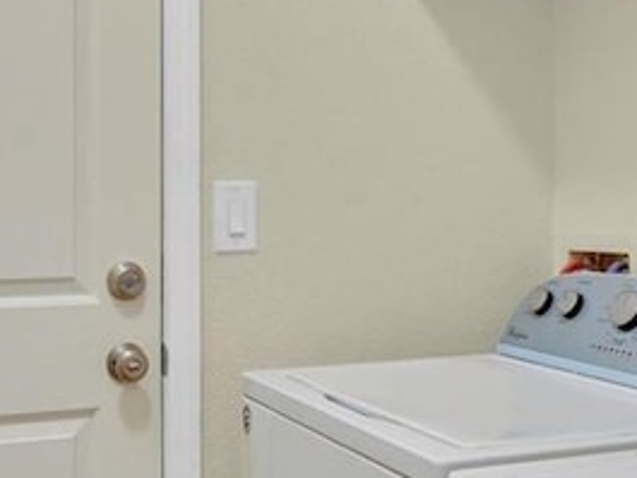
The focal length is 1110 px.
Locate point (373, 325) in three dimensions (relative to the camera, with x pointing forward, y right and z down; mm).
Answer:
(1948, 97, 150)

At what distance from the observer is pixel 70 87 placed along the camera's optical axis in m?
1.73

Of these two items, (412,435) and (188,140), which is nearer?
(412,435)

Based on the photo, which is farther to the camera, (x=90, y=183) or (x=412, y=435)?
(x=90, y=183)

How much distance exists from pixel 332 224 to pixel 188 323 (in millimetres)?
301

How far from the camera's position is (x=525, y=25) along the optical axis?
205cm

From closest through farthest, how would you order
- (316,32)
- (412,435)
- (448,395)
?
(412,435)
(448,395)
(316,32)

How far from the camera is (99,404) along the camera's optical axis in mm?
1771

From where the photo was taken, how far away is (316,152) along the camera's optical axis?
1891mm

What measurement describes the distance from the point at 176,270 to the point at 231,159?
8.0 inches

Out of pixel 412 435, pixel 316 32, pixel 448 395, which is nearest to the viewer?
pixel 412 435

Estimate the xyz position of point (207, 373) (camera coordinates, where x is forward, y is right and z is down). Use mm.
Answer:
(1827, -179, 218)

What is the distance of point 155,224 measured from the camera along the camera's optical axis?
1786mm

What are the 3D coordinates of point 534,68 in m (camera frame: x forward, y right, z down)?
(2.06, 0.41, -0.32)

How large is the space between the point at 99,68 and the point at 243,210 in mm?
326

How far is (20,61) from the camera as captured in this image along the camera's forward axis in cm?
170

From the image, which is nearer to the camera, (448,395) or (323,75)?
(448,395)

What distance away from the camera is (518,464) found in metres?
1.18

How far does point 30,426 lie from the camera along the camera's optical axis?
5.70 feet

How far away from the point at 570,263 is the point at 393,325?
353 millimetres

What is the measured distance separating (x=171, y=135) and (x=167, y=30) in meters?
0.17

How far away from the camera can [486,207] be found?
2.02 meters

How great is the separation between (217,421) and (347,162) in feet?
1.60
